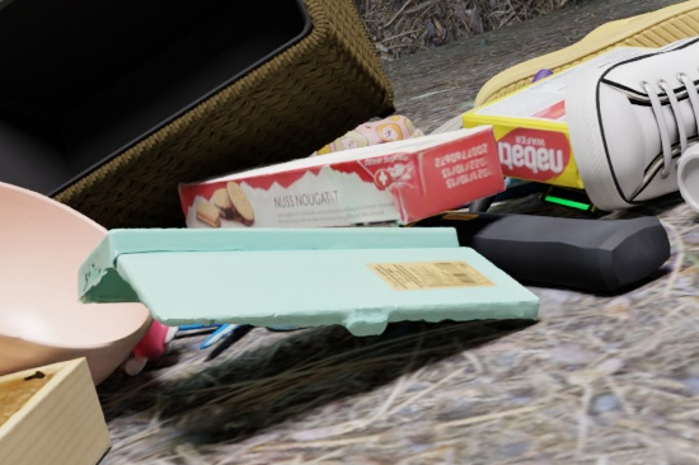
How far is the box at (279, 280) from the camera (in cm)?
55.0
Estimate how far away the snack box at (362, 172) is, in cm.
72.7
